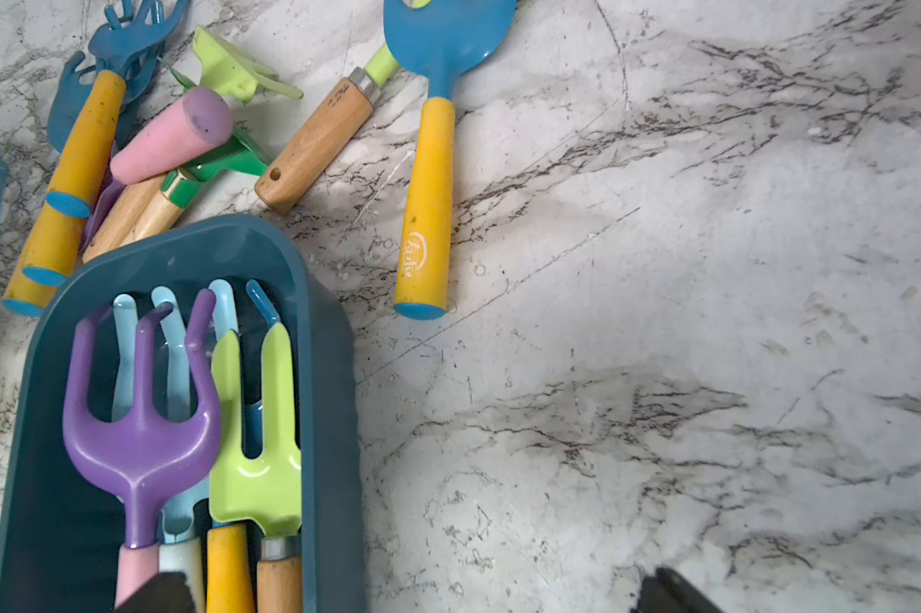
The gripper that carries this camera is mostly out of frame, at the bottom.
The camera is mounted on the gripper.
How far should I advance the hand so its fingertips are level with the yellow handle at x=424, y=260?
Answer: 14.9 cm
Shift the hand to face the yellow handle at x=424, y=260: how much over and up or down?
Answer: right 0.3 cm; up 1.8 cm
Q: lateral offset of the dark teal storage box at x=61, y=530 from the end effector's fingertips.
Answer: left 17.6 cm
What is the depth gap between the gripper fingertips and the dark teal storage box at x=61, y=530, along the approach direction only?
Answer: 10.6 cm
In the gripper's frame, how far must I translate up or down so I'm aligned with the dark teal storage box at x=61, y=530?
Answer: down 9.8 cm
